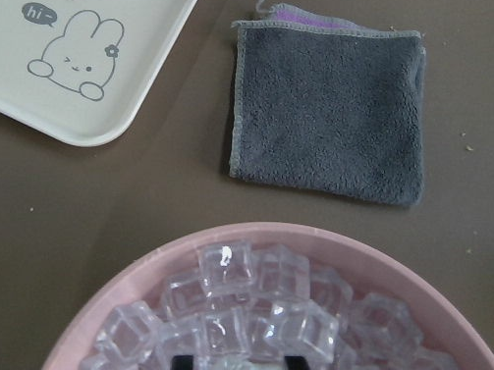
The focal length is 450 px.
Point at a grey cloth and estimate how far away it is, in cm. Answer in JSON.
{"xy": [328, 105], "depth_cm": 30.5}
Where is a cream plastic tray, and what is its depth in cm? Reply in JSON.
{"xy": [44, 7], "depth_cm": 34.0}
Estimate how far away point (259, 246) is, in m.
0.205
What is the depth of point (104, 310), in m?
0.191
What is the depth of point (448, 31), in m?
0.331
